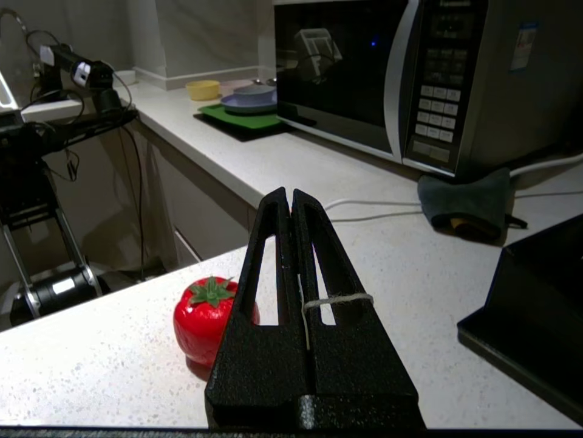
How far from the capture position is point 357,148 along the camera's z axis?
74.3 centimetres

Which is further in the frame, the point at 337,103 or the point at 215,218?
the point at 215,218

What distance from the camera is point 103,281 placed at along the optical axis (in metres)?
1.197

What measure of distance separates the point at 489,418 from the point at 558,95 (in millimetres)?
600

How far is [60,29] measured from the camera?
1667 mm

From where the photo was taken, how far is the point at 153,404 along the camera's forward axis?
12.39 inches

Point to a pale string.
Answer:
(336,299)

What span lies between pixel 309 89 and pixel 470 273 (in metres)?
0.490

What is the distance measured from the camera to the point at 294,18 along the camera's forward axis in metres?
0.768

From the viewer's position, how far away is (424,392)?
0.323 m

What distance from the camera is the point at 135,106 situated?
125.9cm

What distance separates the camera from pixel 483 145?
0.613m

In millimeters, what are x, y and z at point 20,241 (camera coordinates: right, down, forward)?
(-1037, 87, 1433)

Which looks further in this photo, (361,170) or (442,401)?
(361,170)

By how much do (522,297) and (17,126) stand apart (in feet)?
3.542

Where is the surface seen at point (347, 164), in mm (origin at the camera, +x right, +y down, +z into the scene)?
(103, -100, 751)

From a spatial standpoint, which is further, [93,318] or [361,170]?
[361,170]

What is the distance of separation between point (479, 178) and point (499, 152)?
0.051m
